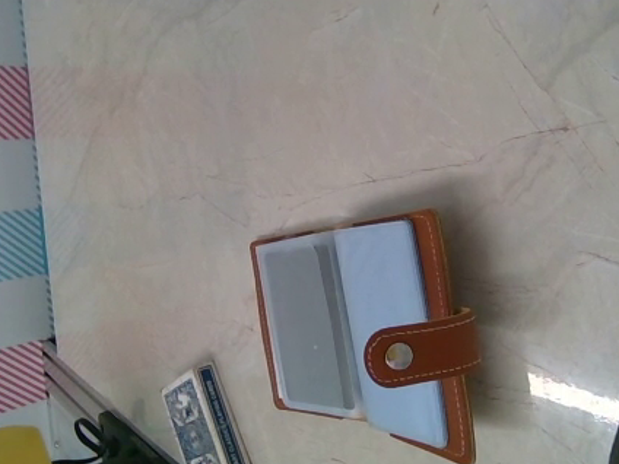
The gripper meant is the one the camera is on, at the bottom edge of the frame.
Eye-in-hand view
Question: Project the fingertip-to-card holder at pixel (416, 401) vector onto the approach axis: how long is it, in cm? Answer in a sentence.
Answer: That'd be 12.1 centimeters.

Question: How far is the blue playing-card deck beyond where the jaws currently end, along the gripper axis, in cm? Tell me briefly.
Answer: Something like 21.8 centimeters.

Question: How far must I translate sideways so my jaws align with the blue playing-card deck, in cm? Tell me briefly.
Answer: Probably 7.7 centimeters to the left.

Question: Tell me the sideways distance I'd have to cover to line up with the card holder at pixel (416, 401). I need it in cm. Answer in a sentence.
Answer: It's 3.7 centimeters to the right.

